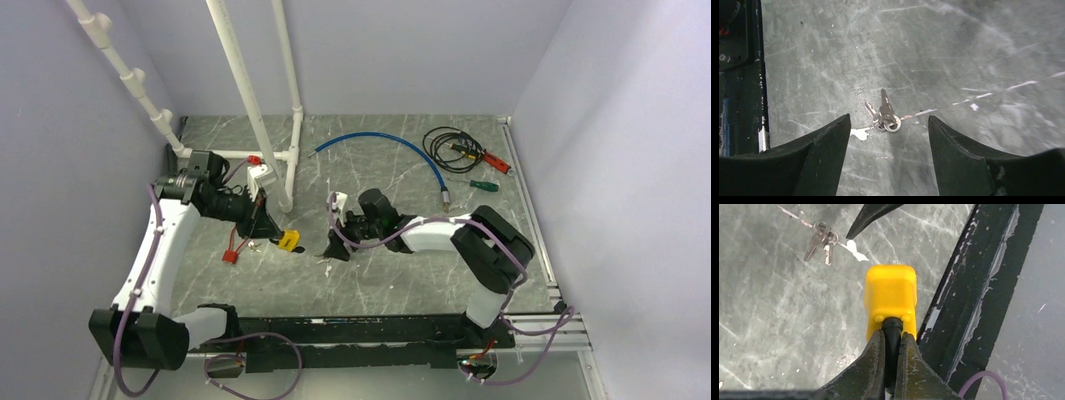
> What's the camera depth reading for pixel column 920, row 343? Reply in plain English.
The distance from the camera to pixel column 920, row 343 is 15.8 inches.
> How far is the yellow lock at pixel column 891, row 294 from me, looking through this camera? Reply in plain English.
The distance from the camera to the yellow lock at pixel column 891, row 294 is 6.0 inches.
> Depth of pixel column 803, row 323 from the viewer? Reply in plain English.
The distance between the camera and pixel column 803, row 323 comes out to 13.5 inches.
